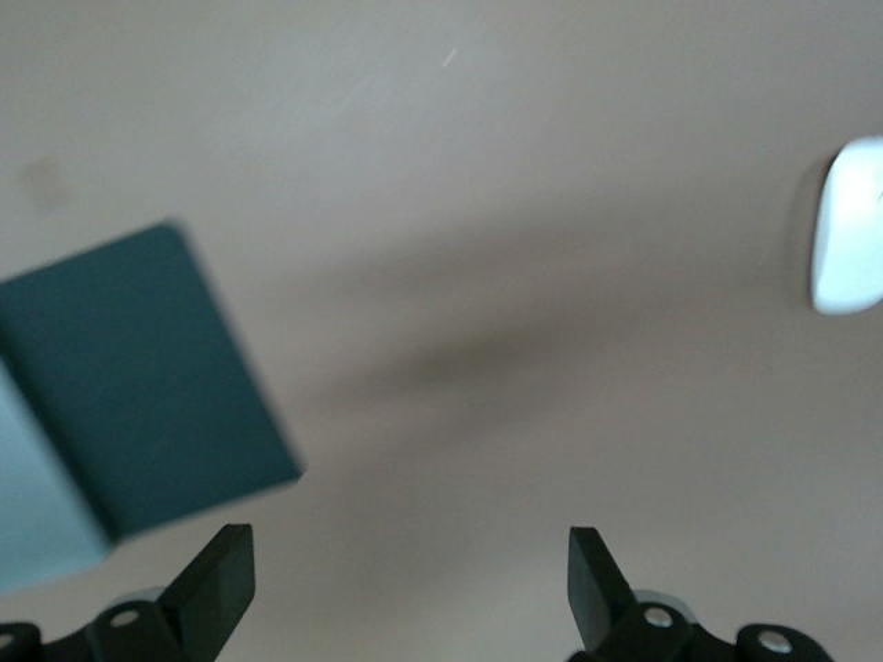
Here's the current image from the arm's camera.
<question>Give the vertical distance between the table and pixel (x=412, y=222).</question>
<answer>Its height is 0 millimetres.</answer>
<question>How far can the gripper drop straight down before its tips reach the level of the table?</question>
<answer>I'd estimate 224 millimetres.</answer>
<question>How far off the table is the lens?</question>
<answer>It's 364 millimetres up.</answer>
